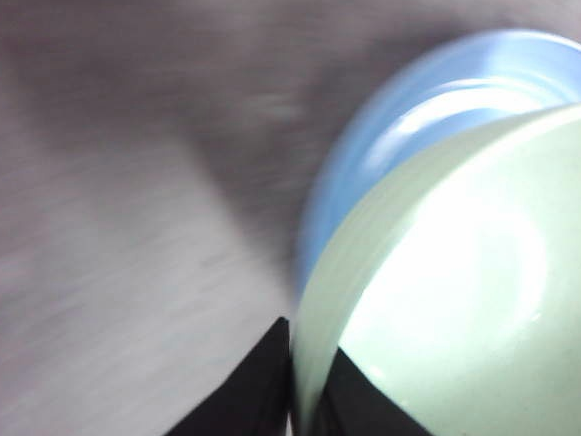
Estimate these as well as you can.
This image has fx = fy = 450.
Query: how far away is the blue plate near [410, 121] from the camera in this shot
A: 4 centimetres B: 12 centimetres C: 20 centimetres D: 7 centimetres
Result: C
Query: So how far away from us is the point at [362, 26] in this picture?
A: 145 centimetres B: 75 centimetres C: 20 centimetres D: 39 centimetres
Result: C
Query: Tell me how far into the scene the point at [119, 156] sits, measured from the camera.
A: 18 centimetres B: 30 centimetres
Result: A
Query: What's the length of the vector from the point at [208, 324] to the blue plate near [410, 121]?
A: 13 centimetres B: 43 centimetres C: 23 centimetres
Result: A
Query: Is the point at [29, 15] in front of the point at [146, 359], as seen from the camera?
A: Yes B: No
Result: A
